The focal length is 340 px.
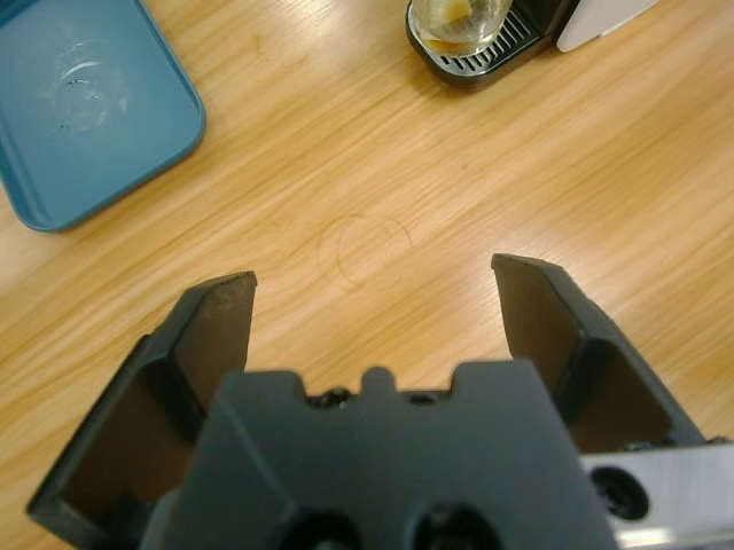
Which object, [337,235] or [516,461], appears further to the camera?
[337,235]

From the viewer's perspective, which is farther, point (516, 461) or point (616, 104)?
point (616, 104)

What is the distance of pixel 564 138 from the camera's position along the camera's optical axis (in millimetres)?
264

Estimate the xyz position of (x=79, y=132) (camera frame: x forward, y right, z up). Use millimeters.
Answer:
(276, -244, 137)

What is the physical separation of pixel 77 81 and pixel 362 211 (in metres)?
0.271

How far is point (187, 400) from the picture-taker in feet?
0.263

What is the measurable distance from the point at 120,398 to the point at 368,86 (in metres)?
0.285

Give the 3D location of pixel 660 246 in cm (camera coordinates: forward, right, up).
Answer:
(25.4, 21.5, 3.8)

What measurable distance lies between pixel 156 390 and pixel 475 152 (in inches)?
10.43

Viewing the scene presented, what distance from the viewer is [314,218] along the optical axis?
0.266 meters

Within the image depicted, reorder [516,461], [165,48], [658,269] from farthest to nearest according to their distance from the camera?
[165,48] > [658,269] > [516,461]

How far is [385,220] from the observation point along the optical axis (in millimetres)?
264

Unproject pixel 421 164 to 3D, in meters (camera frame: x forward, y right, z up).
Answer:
(0.266, 0.037, 0.104)

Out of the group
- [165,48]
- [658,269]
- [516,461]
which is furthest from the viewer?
[165,48]

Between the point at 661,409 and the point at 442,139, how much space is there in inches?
9.91

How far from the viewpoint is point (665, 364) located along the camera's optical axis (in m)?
0.246

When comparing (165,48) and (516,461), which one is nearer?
(516,461)

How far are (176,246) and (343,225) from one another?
13.3cm

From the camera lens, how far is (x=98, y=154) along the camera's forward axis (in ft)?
0.898

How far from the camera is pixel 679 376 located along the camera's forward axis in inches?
9.63

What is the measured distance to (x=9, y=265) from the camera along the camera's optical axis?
26.9 cm

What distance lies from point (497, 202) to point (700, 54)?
21.8 cm

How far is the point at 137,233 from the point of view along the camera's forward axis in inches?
10.59
